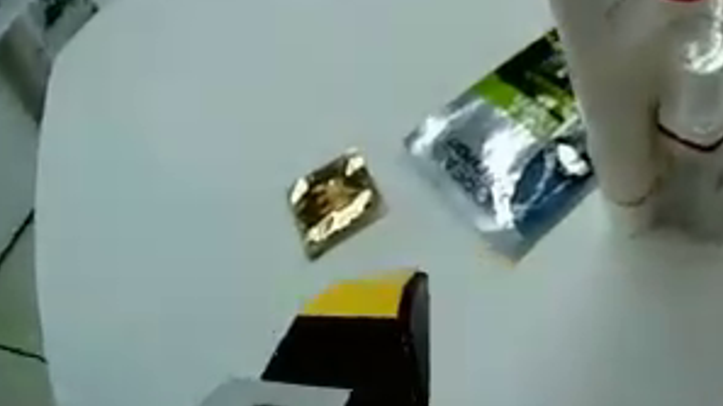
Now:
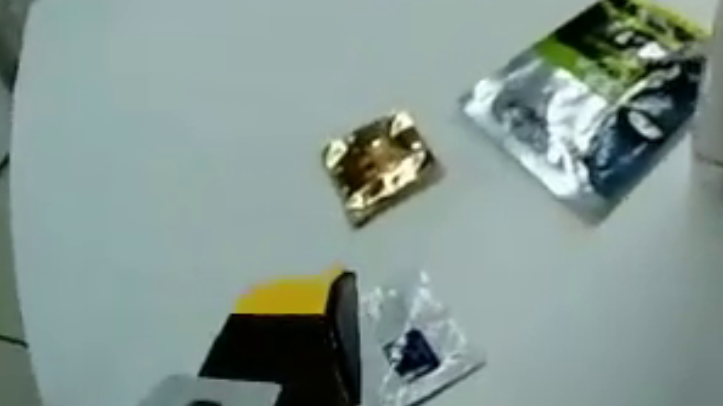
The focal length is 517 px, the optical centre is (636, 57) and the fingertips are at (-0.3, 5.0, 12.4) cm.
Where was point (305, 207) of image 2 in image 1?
[269, 240]
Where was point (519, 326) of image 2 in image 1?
[449, 355]
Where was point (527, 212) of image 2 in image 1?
[455, 248]
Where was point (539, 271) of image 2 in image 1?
[460, 303]
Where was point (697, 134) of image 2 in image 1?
[595, 173]
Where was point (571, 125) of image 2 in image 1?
[501, 163]
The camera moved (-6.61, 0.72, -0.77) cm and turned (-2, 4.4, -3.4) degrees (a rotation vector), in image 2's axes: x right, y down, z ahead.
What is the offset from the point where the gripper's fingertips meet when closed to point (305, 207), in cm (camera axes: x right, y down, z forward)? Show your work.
Same point in image 1: (269, 240)
Lens distortion: too large to triangulate
Estimated depth ~ 24.4 cm
Right of the camera ~ -19.1 cm
Down from the camera ~ 8.7 cm
Offset = (right, down, depth) - fingertips = (-19.1, 8.7, 24.4) - (-0.3, 5.0, 12.4) = (-18.8, 3.7, 12.0) cm
Is that point where the fingertips would close? no
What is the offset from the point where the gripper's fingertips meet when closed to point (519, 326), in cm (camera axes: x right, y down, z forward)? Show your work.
Same point in image 1: (449, 355)
Lens distortion: too large to triangulate
Estimated depth ~ 21.1 cm
Right of the camera ~ -5.4 cm
Down from the camera ~ 12.5 cm
Offset = (right, down, depth) - fingertips = (-5.4, 12.5, 21.1) - (-0.3, 5.0, 12.4) = (-5.1, 7.5, 8.7) cm
Is that point where the fingertips would close? no
